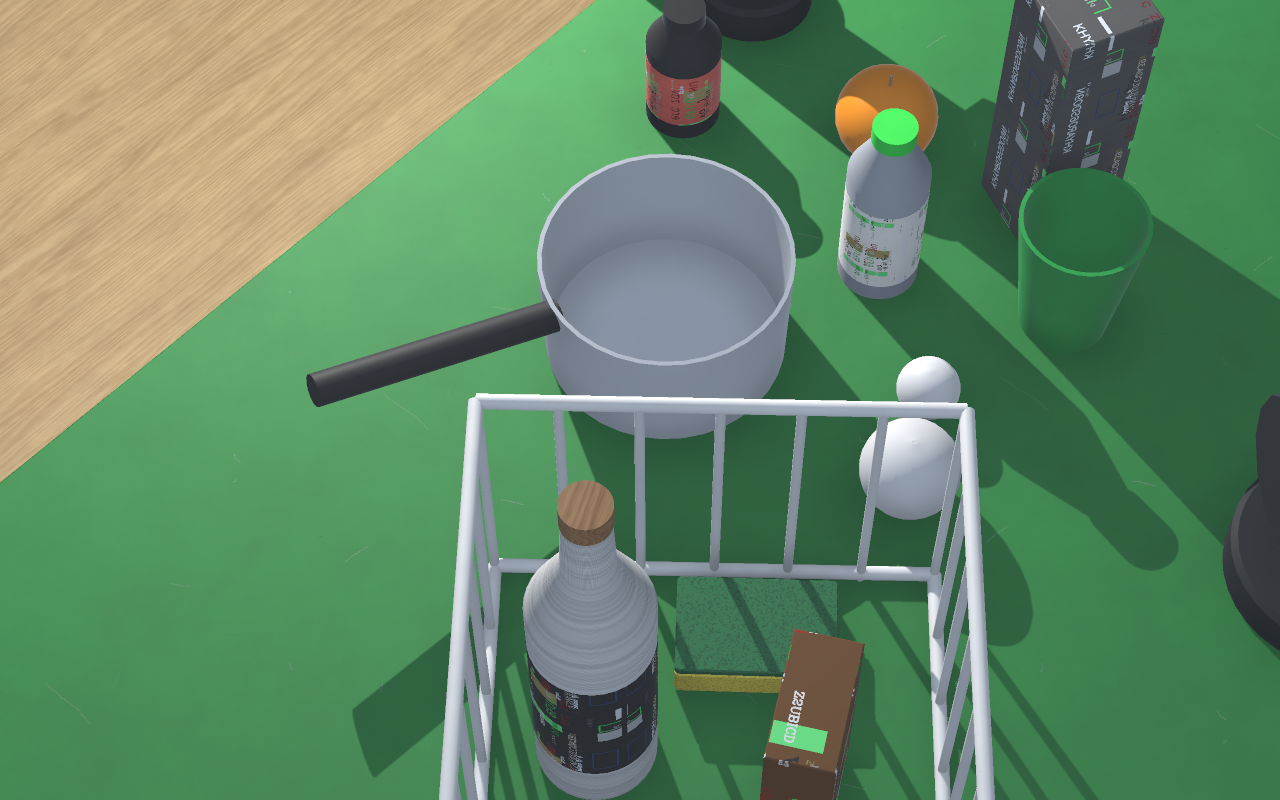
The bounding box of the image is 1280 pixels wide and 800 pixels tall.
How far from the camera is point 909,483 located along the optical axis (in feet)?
5.258

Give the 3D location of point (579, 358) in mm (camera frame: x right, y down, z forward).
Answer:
(-39, -27, 1639)

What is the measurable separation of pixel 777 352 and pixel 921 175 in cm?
15.1

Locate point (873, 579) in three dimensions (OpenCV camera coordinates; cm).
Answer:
(15.1, 11.6, 162.3)

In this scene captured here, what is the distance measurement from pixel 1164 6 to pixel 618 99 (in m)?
0.418

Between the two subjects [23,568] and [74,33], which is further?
[74,33]

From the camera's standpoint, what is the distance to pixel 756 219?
1.703m

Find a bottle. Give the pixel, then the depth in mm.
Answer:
(683,70), 1756 mm

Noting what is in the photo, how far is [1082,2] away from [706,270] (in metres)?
0.326

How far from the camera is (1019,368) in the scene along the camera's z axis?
1.715m

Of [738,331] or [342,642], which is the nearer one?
[342,642]

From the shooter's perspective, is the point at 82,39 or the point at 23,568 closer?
the point at 23,568

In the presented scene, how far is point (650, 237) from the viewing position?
1.766m

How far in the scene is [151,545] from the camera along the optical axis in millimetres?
1646

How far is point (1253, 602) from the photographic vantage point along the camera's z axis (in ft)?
5.205

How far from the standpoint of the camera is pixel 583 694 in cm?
142.2

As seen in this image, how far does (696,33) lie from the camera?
1746 mm

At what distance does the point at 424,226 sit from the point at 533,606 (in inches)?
18.17
